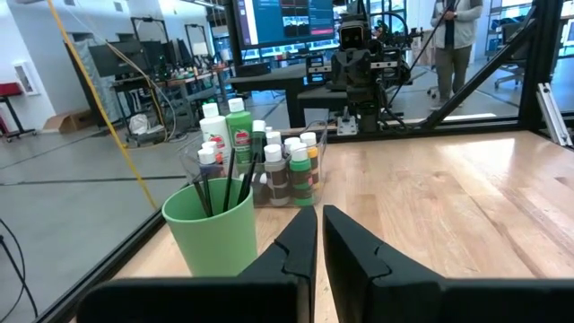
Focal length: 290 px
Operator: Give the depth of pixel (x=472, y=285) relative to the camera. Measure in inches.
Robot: Approx. 1.4 inches.
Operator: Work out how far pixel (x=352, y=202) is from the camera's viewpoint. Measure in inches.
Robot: Approx. 18.4 inches.
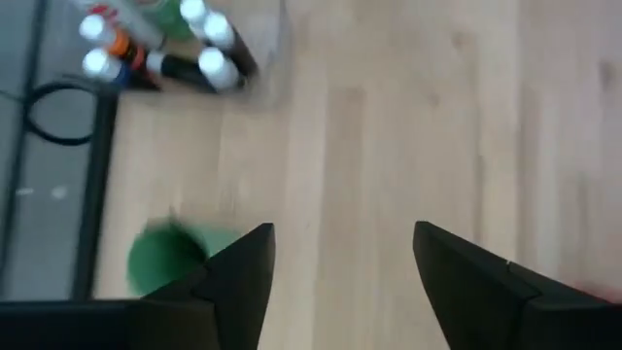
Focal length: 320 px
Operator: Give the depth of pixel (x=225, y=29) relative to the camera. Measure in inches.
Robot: Approx. 12.5 inches.
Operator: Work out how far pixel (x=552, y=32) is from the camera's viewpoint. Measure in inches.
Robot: Approx. 15.1 inches.
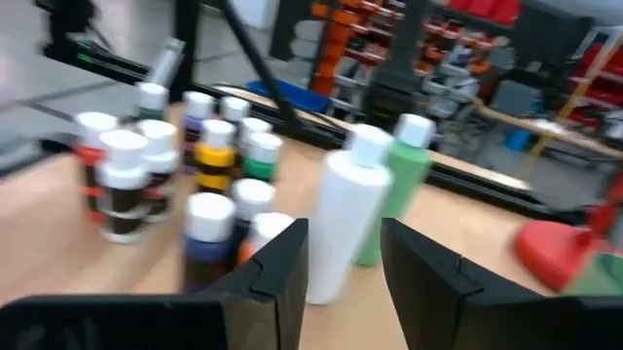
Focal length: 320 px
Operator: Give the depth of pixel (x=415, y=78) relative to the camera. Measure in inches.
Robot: Approx. 19.5 inches.
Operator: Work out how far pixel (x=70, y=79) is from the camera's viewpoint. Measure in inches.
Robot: Approx. 96.2 inches.
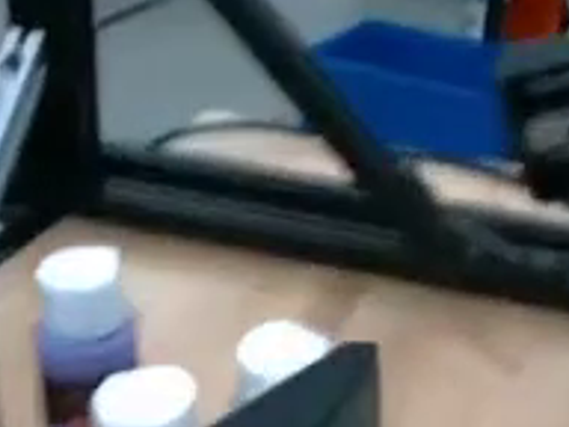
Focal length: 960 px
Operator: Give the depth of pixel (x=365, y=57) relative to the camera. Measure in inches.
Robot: Approx. 94.7 inches.
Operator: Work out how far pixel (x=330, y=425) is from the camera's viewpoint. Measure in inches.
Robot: Approx. 3.4 inches.
